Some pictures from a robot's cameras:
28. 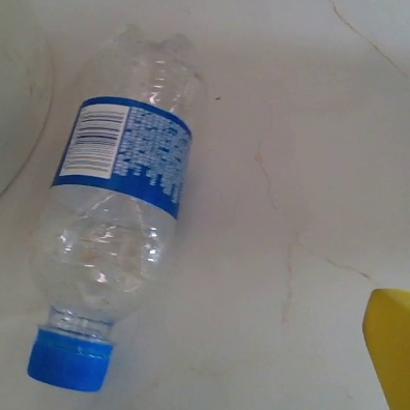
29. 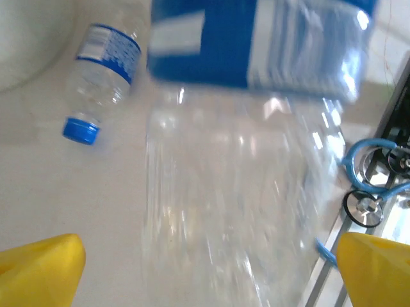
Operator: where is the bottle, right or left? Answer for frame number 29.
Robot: left
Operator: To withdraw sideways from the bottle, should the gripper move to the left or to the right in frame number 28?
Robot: right
